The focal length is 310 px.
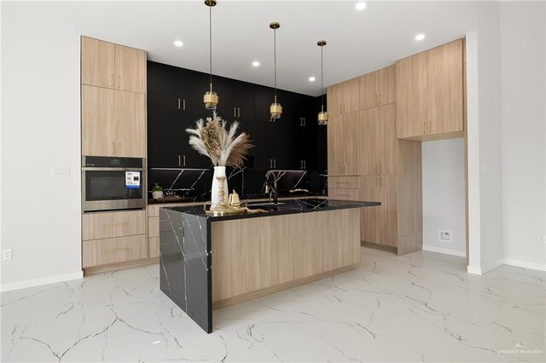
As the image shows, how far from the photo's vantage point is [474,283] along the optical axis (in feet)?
10.8

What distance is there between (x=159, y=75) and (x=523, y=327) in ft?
16.3

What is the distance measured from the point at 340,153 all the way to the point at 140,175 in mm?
3305

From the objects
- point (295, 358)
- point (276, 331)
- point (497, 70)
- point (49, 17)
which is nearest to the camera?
point (295, 358)

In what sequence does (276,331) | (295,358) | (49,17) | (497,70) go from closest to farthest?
1. (295,358)
2. (276,331)
3. (49,17)
4. (497,70)

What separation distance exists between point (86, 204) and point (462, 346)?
12.9ft

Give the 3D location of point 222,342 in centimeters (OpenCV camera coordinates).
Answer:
(-35, 111, 212)

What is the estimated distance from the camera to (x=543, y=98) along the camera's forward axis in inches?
148

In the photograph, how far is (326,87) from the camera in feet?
19.0

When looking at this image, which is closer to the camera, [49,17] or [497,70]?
[49,17]

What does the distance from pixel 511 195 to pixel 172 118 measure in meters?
4.81

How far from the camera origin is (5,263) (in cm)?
320

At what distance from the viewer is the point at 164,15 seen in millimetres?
3268

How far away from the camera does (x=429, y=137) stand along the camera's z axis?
14.6 feet

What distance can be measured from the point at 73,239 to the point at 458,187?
5.14 meters

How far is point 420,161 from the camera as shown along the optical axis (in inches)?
195

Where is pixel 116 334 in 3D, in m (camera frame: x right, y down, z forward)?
(-1.14, 1.11, 2.24)

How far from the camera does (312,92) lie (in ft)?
20.1

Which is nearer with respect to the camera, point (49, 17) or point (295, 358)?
point (295, 358)

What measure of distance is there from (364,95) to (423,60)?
108 centimetres

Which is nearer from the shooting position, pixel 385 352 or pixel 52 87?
pixel 385 352

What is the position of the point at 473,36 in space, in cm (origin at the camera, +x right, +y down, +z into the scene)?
(238, -173, 367)

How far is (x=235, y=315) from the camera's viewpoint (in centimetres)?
255
